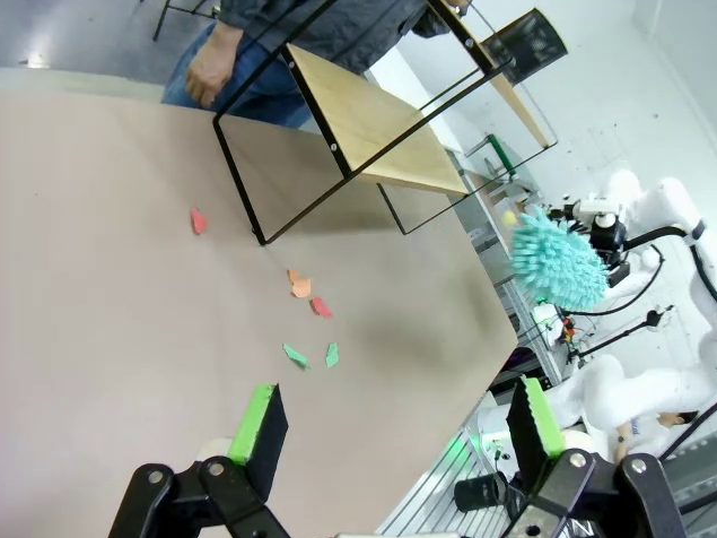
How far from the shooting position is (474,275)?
1.057 meters

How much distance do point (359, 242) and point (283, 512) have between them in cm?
44.9

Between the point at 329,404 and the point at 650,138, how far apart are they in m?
3.763

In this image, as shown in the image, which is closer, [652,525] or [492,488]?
[652,525]

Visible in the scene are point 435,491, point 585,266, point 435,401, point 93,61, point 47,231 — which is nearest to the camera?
point 47,231

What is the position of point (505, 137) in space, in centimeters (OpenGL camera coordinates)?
(129.9, 116.9, -335.0)

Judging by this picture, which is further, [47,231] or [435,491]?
[435,491]

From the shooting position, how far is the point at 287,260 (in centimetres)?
53.2

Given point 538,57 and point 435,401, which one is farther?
point 435,401

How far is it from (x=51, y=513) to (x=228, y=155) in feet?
1.537

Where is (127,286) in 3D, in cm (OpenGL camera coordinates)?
(-21.4, -1.5, -33.8)

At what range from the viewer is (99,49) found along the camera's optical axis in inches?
52.38

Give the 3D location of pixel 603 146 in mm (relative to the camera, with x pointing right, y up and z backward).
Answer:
(2189, 1104, -3100)

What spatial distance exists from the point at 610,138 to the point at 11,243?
395.1cm

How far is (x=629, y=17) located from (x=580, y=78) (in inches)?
33.93

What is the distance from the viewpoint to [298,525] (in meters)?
0.351

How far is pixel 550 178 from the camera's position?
134.24 inches

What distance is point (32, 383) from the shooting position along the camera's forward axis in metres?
0.232

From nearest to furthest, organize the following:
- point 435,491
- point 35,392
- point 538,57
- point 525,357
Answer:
point 35,392 < point 538,57 < point 435,491 < point 525,357

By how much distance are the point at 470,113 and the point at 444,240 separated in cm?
295.9

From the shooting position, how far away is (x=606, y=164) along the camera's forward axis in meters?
3.105

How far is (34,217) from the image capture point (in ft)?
0.932

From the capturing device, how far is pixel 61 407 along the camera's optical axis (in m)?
0.243
